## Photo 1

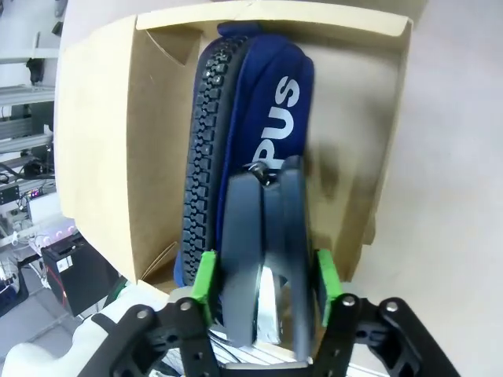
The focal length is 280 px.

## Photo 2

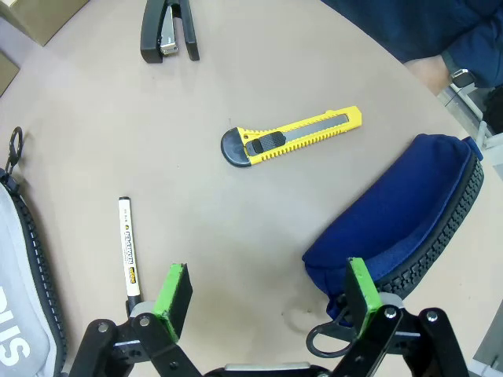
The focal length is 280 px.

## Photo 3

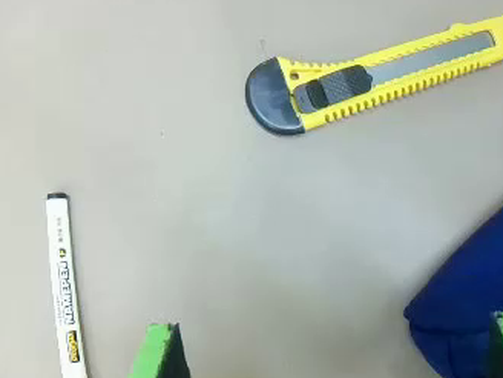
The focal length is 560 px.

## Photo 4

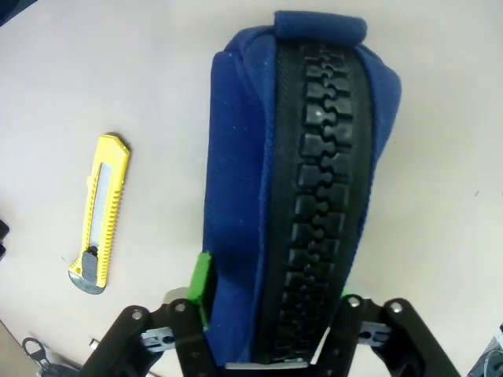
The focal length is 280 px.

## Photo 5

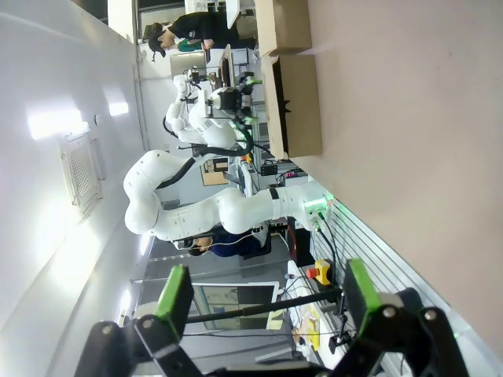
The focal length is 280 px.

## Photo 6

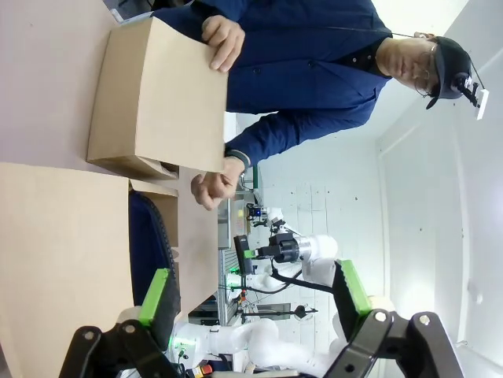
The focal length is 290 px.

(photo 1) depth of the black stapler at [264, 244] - 13cm
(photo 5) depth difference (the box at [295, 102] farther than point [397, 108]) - 28cm
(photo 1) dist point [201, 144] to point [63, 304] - 209cm
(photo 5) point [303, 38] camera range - 58cm
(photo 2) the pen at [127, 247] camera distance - 23cm
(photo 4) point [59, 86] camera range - 15cm
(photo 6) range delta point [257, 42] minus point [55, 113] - 30cm
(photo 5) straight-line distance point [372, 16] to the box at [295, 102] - 30cm
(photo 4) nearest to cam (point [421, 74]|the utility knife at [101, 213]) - point [421, 74]
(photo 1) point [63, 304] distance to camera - 158cm
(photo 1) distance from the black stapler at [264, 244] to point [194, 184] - 6cm
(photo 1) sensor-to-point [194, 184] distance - 16cm
